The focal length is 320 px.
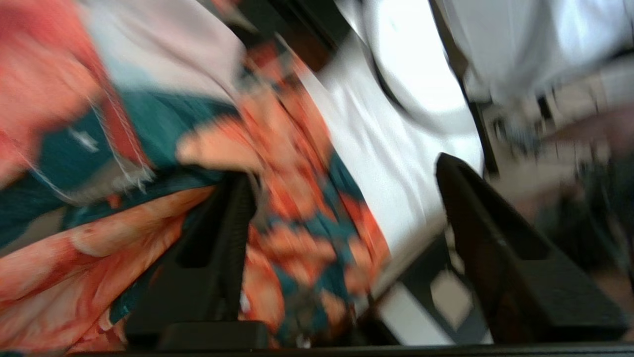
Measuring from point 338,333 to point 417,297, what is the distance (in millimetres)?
134

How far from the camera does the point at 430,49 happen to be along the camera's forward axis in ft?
1.73

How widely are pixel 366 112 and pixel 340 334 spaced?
30.4 centimetres

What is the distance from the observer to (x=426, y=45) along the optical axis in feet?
1.72

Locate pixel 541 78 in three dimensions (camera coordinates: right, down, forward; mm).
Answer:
(591, -283, 844)

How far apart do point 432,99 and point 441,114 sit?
0.03m

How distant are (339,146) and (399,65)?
169 millimetres

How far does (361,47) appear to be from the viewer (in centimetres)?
45.2

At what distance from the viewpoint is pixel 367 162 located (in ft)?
1.49

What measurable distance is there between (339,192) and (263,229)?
0.350 ft

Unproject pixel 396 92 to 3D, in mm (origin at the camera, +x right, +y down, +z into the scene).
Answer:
(118, -137, 481)

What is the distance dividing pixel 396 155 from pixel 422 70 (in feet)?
0.50

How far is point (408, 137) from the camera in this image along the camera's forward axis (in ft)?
1.60

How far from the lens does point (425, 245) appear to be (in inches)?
19.62

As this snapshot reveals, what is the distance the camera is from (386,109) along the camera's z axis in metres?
0.47

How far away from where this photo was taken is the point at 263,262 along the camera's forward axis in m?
0.34

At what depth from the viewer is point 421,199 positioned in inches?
19.51

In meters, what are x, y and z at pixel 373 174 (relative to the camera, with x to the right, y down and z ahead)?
(0.079, -0.015, 0.457)
